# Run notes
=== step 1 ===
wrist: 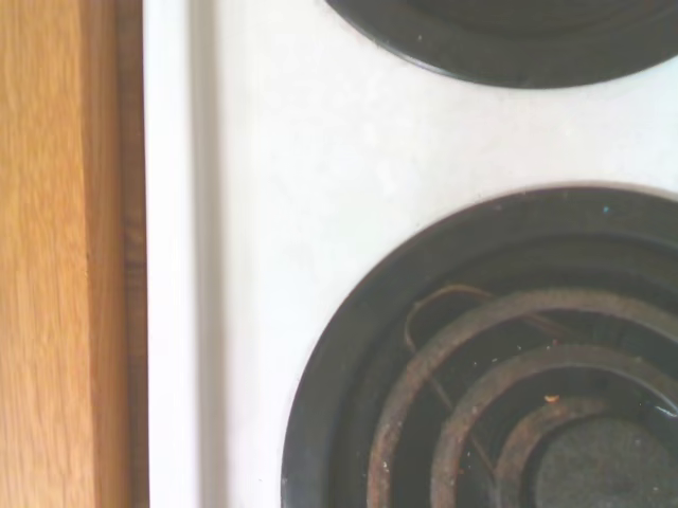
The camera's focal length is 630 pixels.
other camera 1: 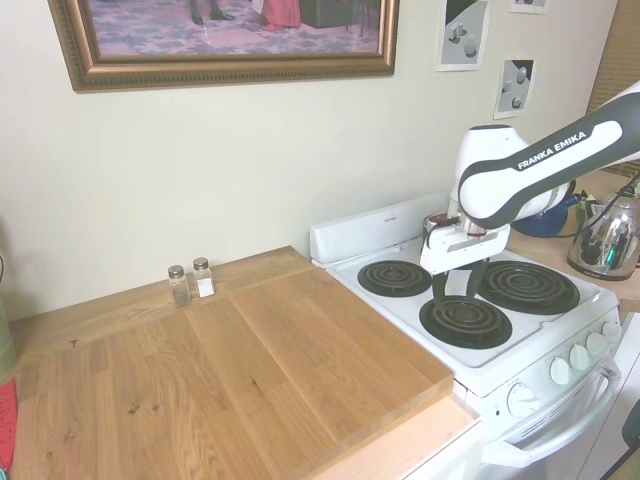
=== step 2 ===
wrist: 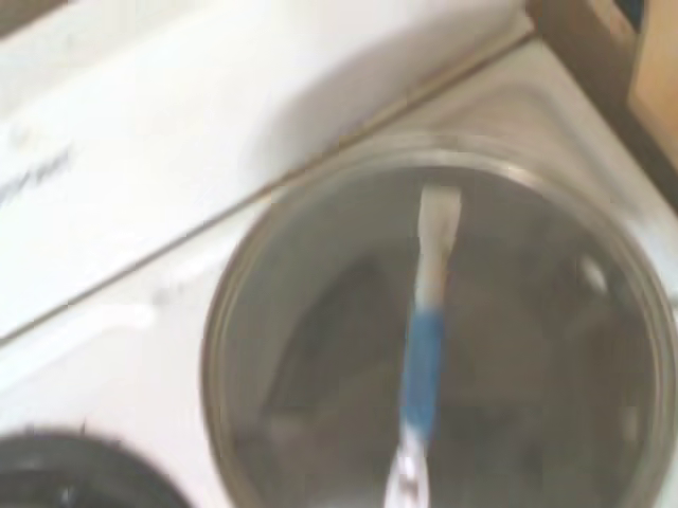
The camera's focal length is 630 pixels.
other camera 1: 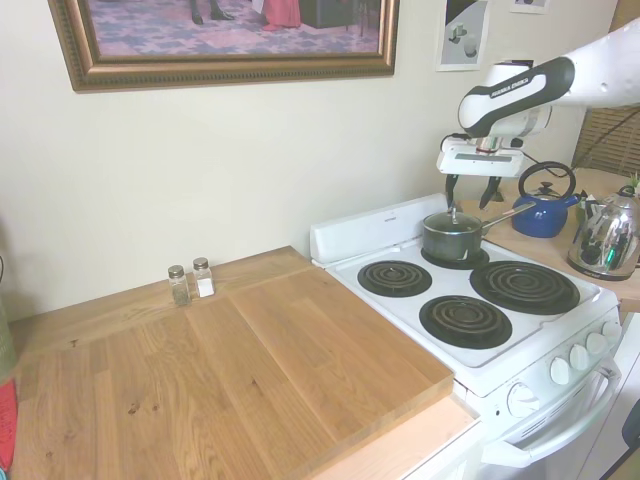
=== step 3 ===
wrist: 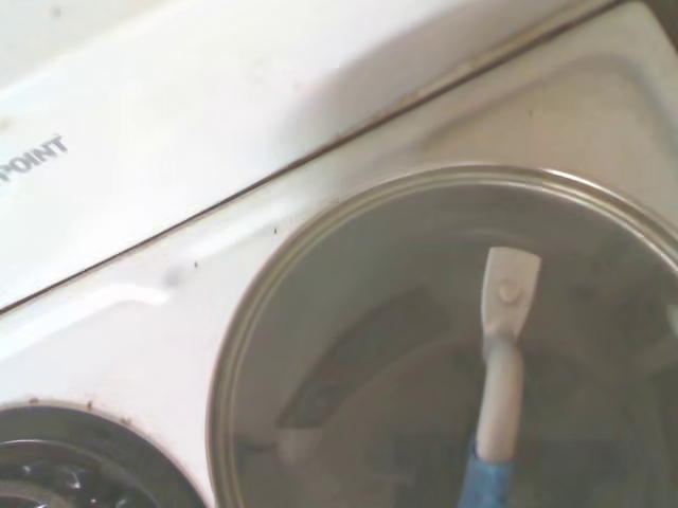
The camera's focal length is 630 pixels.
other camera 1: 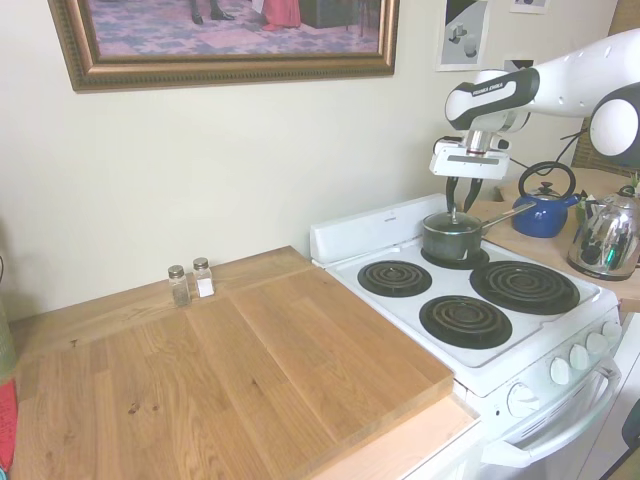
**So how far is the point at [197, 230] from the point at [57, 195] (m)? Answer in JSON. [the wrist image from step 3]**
{"value_m": 0.067}

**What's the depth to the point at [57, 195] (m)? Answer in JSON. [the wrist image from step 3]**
{"value_m": 0.240}

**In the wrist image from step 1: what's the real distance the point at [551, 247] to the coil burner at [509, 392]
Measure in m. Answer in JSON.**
{"value_m": 0.049}

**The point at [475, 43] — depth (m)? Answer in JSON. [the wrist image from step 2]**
{"value_m": 0.327}

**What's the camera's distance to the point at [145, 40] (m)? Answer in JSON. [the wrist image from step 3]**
{"value_m": 0.191}

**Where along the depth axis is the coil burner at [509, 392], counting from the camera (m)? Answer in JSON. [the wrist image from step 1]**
{"value_m": 0.204}

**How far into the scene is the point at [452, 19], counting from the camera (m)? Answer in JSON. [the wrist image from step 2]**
{"value_m": 0.305}

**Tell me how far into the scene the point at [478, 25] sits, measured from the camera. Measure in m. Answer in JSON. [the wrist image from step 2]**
{"value_m": 0.318}

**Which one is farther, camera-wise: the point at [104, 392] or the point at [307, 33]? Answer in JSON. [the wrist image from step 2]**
{"value": "point at [104, 392]"}

